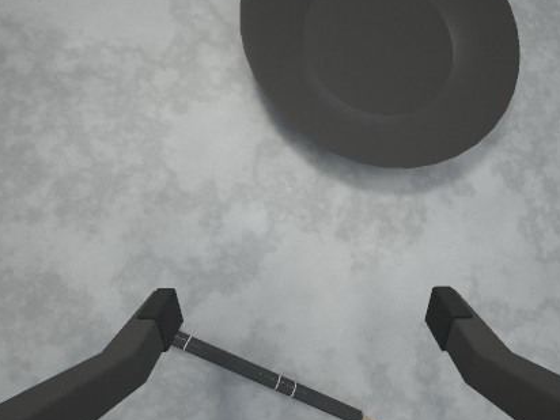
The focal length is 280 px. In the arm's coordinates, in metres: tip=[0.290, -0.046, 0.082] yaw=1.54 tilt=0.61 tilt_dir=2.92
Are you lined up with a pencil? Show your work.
Pencil: pixel (271, 379)
Spot straight below the gripper: (290, 295)
Error right in the image ≈ -0.011 m
Error up in the image ≈ -0.043 m
Image right, in the arm's axes = (cos(yaw), sin(yaw)) = (cos(1.54), sin(1.54)) = (0.031, 1.000)
Image up, in the arm's axes = (-sin(yaw), cos(yaw)) = (-1.000, 0.031)
Move = error right × image right + error up × image up = -0.011 × (0.031, 1.000) + (-0.043) × (-1.000, 0.031) = (0.043, -0.012) m
Goal = tip + move = (0.290, -0.046) + (0.043, -0.012) = (0.333, -0.058) m
Length of the move = √(0.043² + (-0.012)²) = 0.045 m
Lined up (within 0.02 m)? 0.045 ≥ 0.02, so no
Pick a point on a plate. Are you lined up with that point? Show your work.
Plate: pixel (383, 64)
Spot straight below the gripper: (290, 295)
Error right in the image ≈ 0.061 m
Error up in the image ≈ 0.145 m
Image right, in the arm's axes = (cos(yaw), sin(yaw)) = (cos(1.54), sin(1.54)) = (0.031, 1.000)
Image up, in the arm's axes = (-sin(yaw), cos(yaw)) = (-1.000, 0.031)
Move = error right × image right + error up × image up = 0.061 × (0.031, 1.000) + 0.145 × (-1.000, 0.031) = (-0.143, 0.065) m
Goal = tip + move = (0.290, -0.046) + (-0.143, 0.065) = (0.147, 0.019) m
Length of the move = √((-0.143)² + 0.065²) = 0.157 m
Lined up (within 0.02 m)? 0.157 ≥ 0.02, so no
